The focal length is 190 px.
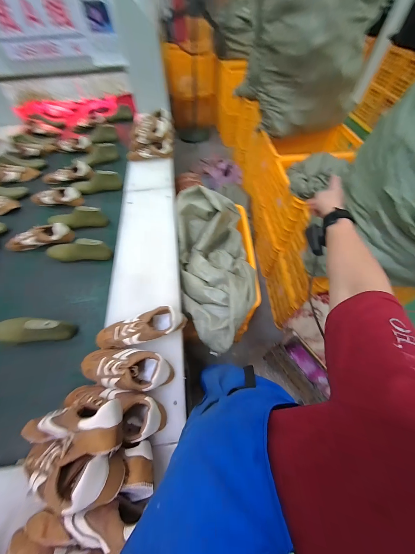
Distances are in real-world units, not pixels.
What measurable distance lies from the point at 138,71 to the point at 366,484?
207.9 cm

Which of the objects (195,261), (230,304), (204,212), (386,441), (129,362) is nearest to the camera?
(386,441)

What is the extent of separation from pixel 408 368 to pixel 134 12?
6.599 feet

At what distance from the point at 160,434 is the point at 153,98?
6.718 feet

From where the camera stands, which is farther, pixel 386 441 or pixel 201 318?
pixel 201 318

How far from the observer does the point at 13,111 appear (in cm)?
149.0

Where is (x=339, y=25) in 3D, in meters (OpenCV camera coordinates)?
(0.648, -1.237, 0.956)

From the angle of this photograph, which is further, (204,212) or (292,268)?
(292,268)

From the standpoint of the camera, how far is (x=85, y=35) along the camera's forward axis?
116.8cm

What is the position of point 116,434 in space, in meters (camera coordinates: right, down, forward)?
(-0.178, 0.307, 0.378)

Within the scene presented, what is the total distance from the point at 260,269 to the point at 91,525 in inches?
61.87

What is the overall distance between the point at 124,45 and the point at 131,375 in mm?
1919

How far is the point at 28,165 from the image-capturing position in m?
1.189

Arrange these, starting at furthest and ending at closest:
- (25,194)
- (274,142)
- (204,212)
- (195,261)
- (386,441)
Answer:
(274,142) > (25,194) > (204,212) > (195,261) > (386,441)

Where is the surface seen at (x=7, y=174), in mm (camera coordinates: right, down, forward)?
(-1179, -603, 1144)

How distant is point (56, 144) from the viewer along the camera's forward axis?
1346mm

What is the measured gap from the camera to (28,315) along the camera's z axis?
0.731 metres

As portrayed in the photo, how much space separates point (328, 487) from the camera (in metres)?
0.144

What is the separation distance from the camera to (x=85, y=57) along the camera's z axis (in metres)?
1.245

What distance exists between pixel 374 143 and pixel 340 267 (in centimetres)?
52.9

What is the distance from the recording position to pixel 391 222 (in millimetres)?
551

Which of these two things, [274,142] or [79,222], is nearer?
[79,222]

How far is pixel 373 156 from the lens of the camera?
1.868 ft
